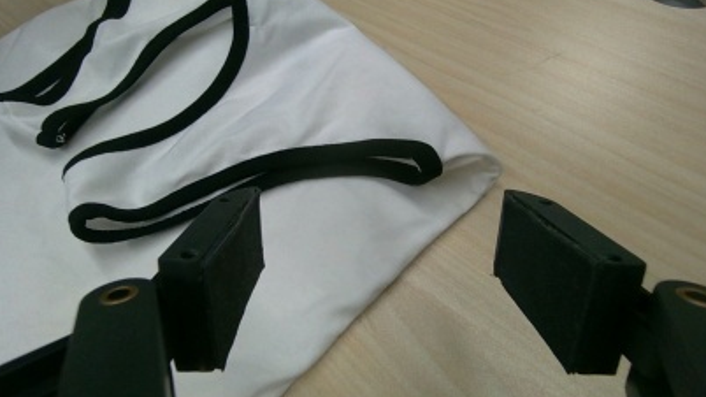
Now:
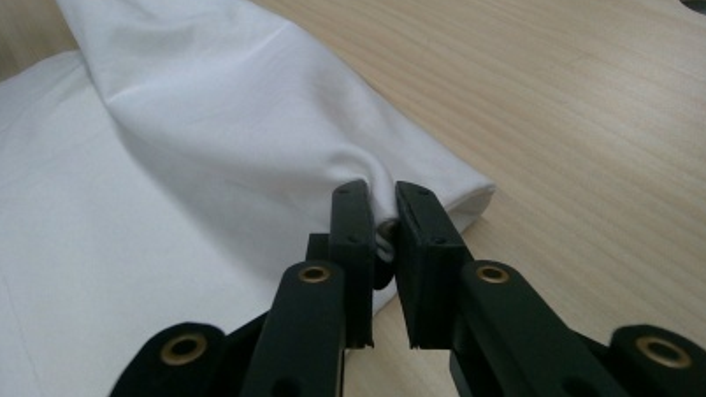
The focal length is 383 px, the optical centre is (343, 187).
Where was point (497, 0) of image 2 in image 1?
out of view
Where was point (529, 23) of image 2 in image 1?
[490, 22]
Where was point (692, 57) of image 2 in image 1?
[659, 51]
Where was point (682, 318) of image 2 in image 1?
hidden
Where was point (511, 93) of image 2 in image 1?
[480, 104]
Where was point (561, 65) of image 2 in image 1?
[528, 68]
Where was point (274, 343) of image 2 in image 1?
on the gripper
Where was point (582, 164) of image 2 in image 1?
[563, 180]
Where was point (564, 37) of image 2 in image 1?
[529, 36]
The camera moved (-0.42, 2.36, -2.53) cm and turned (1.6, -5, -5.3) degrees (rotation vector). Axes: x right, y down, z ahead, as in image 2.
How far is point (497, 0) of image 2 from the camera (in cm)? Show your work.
Match in image 1: out of view, so can't triangulate
Depth by eye ~ 27.5 cm
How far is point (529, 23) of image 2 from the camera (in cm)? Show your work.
Match in image 1: (490, 22)
Lens distortion: small
Without the rotation = (490, 22) rotated by (-1.6, 5, 5.3) degrees = (543, 44)
Shift in y = 44 - 23 = 21 px
Pixels from centre = 44 - 187 = -143 px
Depth = (focal length * move down - pixels from centre * move ahead) / shift = (383 * 2.36 - (-143) * (-2.53)) / 21 = (903.88 - 361.79) / 21 = 542.09 / 21 = 25.8 cm
